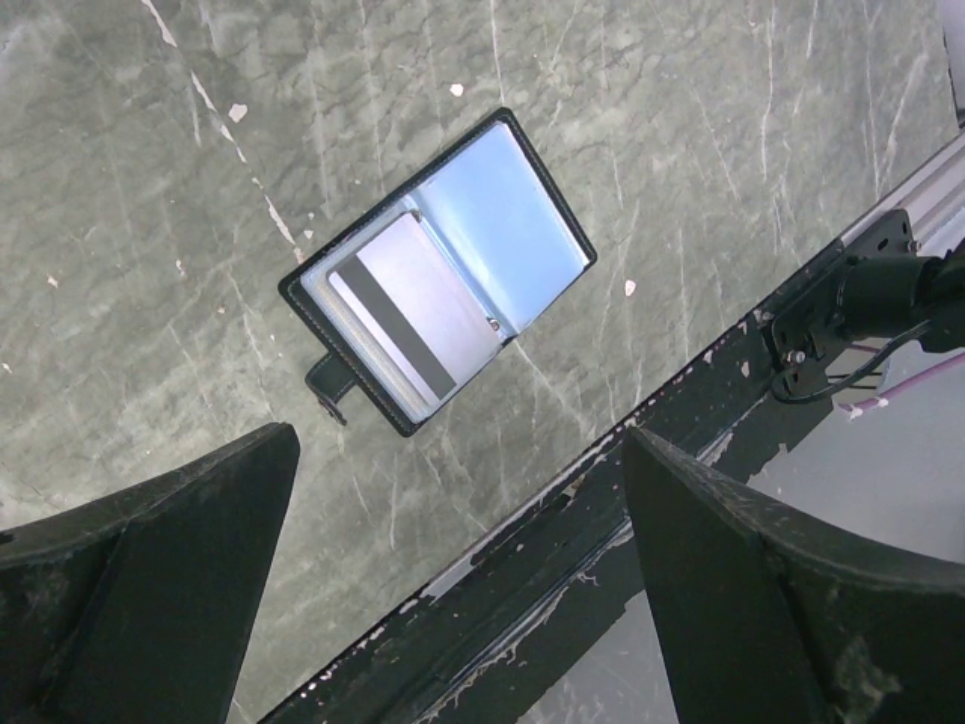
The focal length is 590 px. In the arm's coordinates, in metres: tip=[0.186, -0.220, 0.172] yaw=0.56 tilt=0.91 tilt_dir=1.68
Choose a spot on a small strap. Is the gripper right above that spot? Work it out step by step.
Small strap: at (329, 377)
Where the gripper would land: (326, 380)
Gap right in the picture ≈ 0.001 m
Gap up in the picture ≈ 0.002 m
Picture right, in the arm's axes = (cos(yaw), sin(yaw)) = (cos(0.56), sin(0.56)) = (0.847, 0.531)
Picture up, in the arm's axes = (-sin(yaw), cos(yaw)) = (-0.531, 0.847)
Move = gap right × picture right + gap up × picture up = 0.001 × (0.847, 0.531) + 0.002 × (-0.531, 0.847) = (0.000, 0.002) m
New position = tip + move = (0.186, -0.220) + (0.000, 0.002) = (0.186, -0.218) m
Distance to move = √(0.000² + 0.002²) = 0.002 m
Lined up (within 0.02 m)? 0.002 < 0.02, so yes
